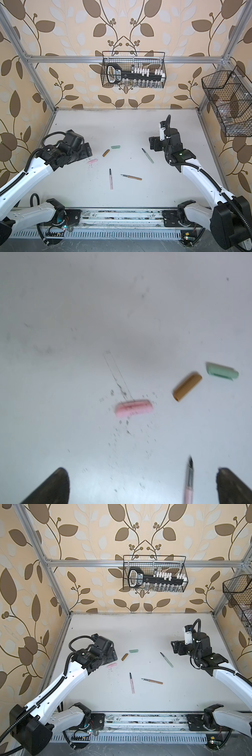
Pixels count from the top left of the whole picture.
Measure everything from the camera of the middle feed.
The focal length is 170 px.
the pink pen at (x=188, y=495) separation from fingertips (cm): 22.9
